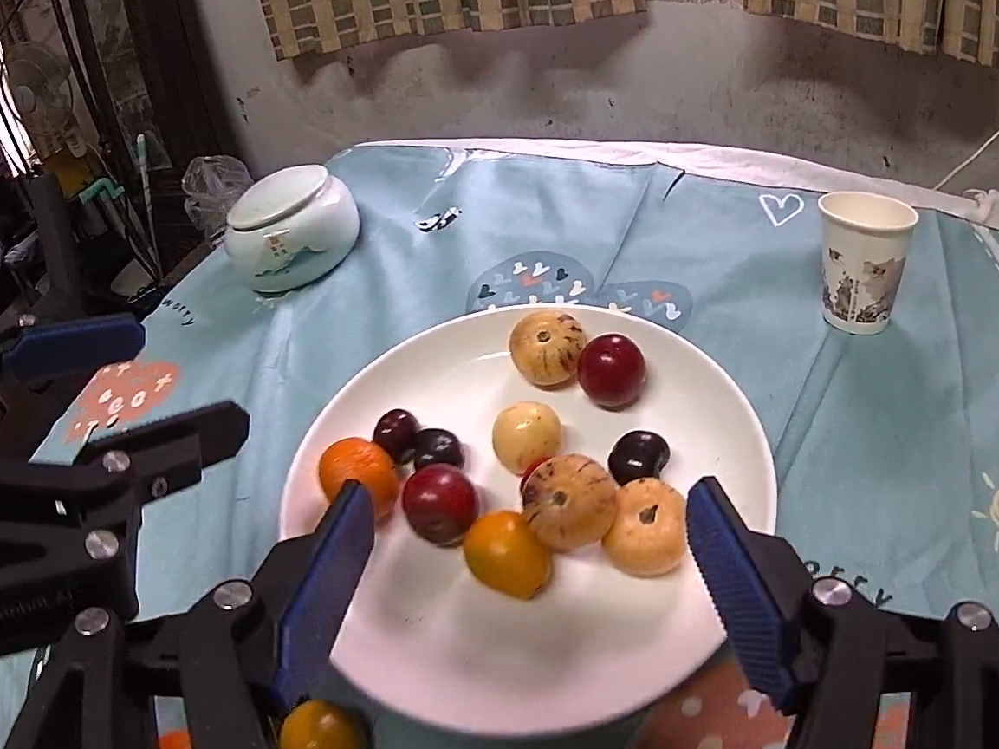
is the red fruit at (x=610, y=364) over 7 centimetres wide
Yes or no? no
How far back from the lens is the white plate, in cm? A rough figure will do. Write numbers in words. twenty-two centimetres
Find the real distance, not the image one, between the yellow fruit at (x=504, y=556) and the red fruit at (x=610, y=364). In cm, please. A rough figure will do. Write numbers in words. twelve centimetres
